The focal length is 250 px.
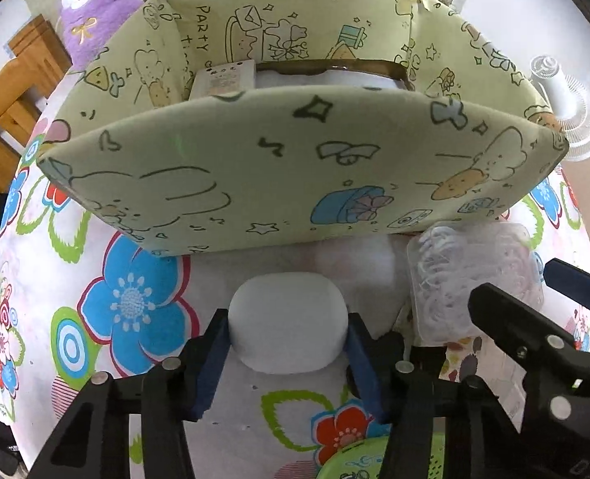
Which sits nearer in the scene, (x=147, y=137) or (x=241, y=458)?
(x=147, y=137)

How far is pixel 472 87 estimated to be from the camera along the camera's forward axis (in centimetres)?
10.0

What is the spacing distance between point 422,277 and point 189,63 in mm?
204

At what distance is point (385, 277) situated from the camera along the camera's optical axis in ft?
0.428

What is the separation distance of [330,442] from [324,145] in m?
0.136

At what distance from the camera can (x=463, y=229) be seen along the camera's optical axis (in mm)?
116

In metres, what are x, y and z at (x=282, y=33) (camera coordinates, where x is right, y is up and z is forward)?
(-0.007, 0.144, 0.133)

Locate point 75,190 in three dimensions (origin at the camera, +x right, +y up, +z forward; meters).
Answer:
(-0.063, 0.015, 0.052)

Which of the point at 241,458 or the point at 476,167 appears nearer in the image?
the point at 476,167

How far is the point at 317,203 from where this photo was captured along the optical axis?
82 millimetres

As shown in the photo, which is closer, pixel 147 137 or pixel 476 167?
pixel 147 137

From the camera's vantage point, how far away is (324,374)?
0.113 meters

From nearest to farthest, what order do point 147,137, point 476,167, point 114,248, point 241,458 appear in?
point 147,137
point 476,167
point 241,458
point 114,248

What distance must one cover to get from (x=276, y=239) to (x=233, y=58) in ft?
0.463

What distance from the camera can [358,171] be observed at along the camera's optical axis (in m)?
0.066

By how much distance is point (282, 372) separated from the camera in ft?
0.340

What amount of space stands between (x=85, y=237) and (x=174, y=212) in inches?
4.64

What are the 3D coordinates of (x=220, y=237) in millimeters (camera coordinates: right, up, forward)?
(-31, 1, 103)

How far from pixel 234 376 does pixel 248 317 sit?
37 millimetres

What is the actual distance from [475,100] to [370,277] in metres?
0.123

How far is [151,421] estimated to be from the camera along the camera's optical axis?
0.153 feet

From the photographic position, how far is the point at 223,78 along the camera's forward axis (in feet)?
0.460

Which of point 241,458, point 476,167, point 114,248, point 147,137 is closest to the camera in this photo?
point 147,137
